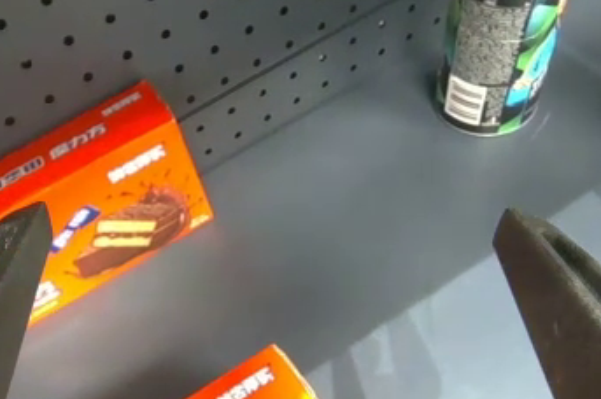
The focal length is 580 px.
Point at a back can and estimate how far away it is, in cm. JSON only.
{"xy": [505, 23], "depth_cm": 30.4}
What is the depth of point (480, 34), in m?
0.316
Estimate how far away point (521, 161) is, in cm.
36.6
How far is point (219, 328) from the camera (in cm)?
34.8
